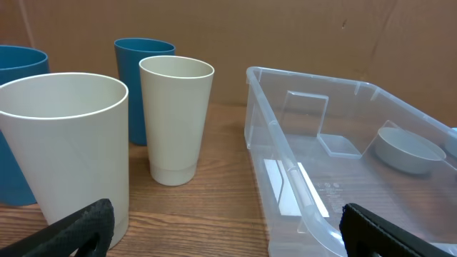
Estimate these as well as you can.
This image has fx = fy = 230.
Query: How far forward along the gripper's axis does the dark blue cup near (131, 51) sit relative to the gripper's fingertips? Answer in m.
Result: 0.256 meters forward.
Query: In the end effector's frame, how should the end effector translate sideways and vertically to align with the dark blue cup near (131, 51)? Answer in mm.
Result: It's 133 millimeters to the left and 30 millimeters up.
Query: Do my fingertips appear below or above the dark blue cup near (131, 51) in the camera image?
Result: In the camera image, the fingertips are below the dark blue cup near (131, 51).
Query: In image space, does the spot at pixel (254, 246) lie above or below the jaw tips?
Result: In the picture, the spot at pixel (254, 246) is below the jaw tips.
